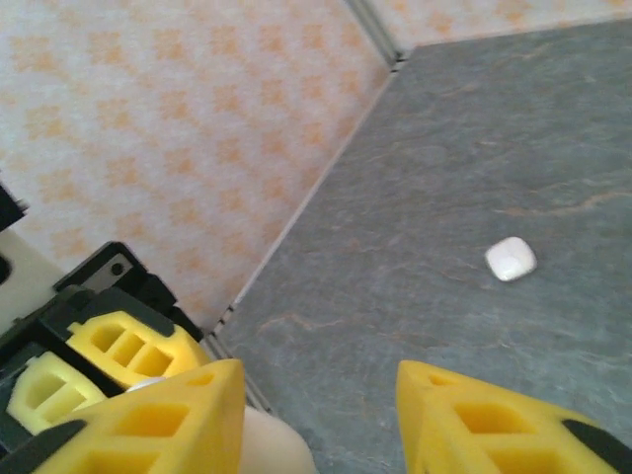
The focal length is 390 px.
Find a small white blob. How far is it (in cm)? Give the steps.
Location: (510, 259)
Endpoints: (502, 240), (520, 277)
Span in the image = sqrt((520 - 502)^2 + (277 - 240)^2) = 41 px
Physical span ≈ 4.4 cm
Depth = focal length * physical span / span in the image = 390 * 4.4 / 41 = 41.9 cm
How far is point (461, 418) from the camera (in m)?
0.066
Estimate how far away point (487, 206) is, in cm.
49.5
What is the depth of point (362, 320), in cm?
52.9
